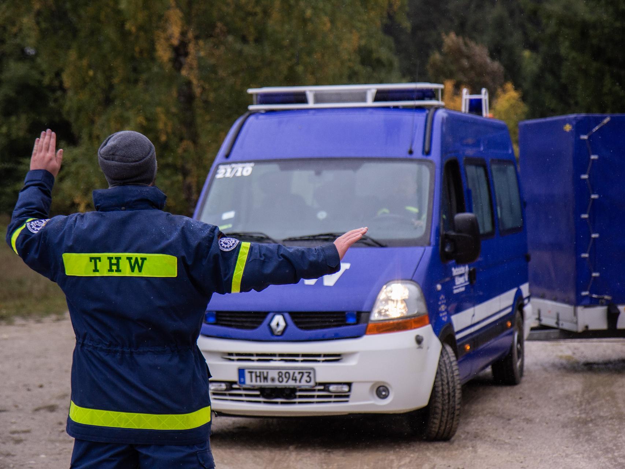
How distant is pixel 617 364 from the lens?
10905 millimetres

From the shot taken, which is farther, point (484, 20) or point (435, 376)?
point (484, 20)

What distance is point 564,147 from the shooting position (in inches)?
406

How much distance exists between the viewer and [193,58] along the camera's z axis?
54.9 ft

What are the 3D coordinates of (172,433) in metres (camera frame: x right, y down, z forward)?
(-0.47, 0.67, 3.34)

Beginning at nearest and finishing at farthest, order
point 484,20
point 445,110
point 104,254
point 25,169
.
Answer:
point 104,254 → point 445,110 → point 25,169 → point 484,20

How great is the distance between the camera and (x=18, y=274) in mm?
20482

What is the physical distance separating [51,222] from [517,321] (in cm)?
692

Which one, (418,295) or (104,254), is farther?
(418,295)

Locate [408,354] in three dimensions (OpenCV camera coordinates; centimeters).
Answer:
(62, 78, 645)

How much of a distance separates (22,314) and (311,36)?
22.1ft

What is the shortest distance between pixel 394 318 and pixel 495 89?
40188mm

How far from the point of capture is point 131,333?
3.35 meters

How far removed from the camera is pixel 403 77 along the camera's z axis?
1775 inches

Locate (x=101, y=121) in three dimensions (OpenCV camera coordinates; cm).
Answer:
(-357, -191, 1686)

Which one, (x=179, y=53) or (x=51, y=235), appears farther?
(x=179, y=53)

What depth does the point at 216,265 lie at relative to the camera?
337cm

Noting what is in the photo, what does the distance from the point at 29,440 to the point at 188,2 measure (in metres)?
10.3

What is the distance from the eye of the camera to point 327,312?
6.46m

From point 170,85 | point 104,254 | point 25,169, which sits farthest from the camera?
point 25,169

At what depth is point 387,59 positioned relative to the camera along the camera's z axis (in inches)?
1236

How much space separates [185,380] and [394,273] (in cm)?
334

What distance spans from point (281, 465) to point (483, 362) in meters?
2.49
